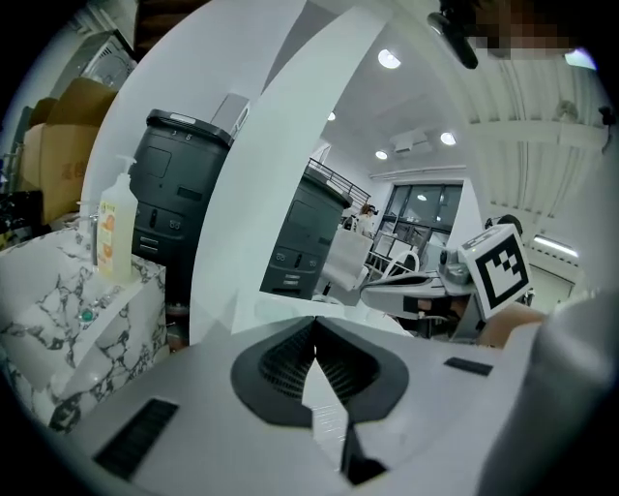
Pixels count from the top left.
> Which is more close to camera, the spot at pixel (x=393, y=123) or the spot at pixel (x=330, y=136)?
The spot at pixel (x=393, y=123)
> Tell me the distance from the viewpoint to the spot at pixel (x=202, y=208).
58 cm
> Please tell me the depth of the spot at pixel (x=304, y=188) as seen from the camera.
72 cm
